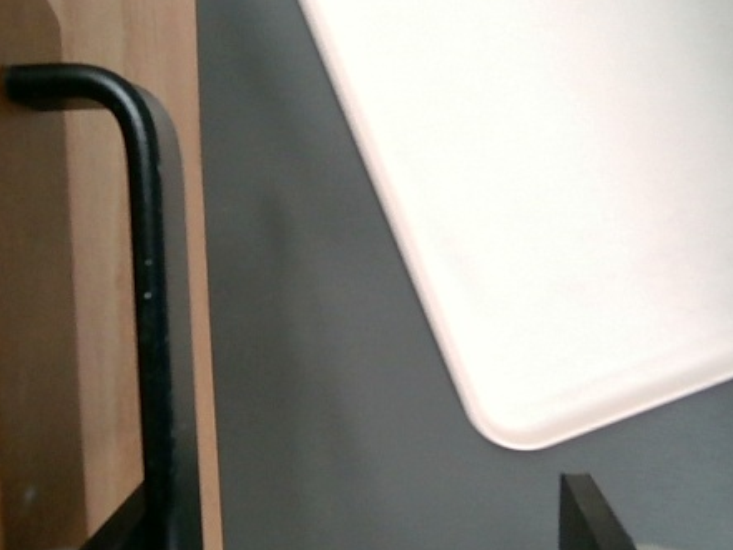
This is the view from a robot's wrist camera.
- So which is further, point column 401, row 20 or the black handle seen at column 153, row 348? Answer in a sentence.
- Of point column 401, row 20 and the black handle seen at column 153, row 348, the more remote from the camera is point column 401, row 20.
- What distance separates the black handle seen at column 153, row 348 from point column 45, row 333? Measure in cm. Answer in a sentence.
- The segment joining the black handle seen at column 153, row 348 and point column 45, row 333 has a length of 3.6 centimeters.
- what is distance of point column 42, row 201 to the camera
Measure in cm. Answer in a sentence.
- The estimated depth of point column 42, row 201 from the camera is 15.0 centimeters.
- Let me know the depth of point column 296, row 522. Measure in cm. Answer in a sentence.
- In camera coordinates, point column 296, row 522 has a depth of 41.8 centimeters.
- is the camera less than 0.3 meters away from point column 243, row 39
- No
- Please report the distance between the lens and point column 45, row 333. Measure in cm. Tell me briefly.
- Point column 45, row 333 is at a depth of 14.8 centimeters.
